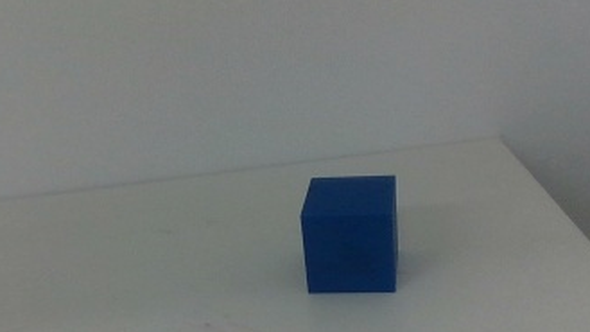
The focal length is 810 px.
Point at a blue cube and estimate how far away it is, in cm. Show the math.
Location: (348, 235)
Edges: (349, 176), (349, 291)
Apparent span = 291 − 176 = 115 px
Physical span ≈ 6.6 cm
Depth = focal length × physical span ÷ apparent span = 810 × 6.6 ÷ 115 = 46.5 cm
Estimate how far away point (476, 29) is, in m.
0.60
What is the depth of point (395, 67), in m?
0.61
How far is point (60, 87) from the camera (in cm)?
59.9
